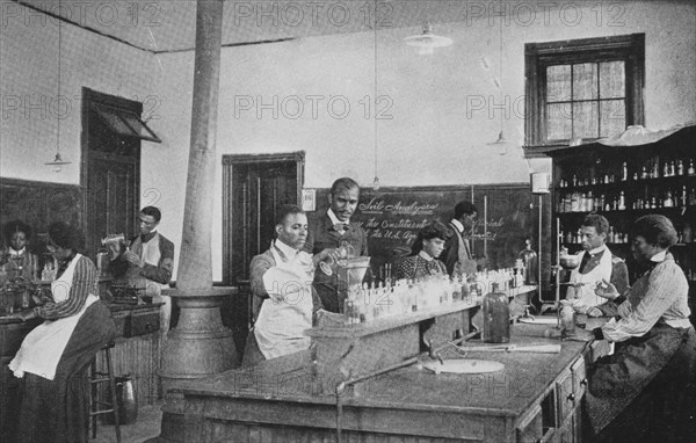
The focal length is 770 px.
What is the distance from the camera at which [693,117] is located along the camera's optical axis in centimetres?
772

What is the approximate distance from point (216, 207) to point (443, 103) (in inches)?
125

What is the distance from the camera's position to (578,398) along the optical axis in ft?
13.4

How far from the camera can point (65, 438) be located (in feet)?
15.9

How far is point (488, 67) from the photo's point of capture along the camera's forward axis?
27.9 ft

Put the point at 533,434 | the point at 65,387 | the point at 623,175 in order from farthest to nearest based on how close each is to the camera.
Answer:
the point at 623,175 → the point at 65,387 → the point at 533,434

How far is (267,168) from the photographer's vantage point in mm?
9688

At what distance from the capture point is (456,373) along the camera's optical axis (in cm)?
338

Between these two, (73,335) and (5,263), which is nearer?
(73,335)

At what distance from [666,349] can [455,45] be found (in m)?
4.97

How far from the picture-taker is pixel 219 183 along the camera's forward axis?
9828 millimetres

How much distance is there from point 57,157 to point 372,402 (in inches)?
243

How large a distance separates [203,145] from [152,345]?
202 centimetres

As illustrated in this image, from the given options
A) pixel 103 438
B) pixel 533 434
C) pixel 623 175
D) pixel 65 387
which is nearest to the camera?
pixel 533 434

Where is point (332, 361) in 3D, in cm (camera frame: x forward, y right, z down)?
(303, -6, 55)

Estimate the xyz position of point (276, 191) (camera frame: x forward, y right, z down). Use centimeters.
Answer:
(966, -89, -37)

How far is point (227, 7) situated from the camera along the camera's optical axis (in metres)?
8.23

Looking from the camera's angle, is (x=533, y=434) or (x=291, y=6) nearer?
(x=533, y=434)

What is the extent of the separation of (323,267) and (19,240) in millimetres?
4371

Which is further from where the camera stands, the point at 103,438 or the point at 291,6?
the point at 291,6

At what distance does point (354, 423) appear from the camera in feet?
9.39

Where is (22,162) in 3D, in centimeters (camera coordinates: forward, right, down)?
(794, -334, -60)

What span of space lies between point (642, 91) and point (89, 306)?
583 cm
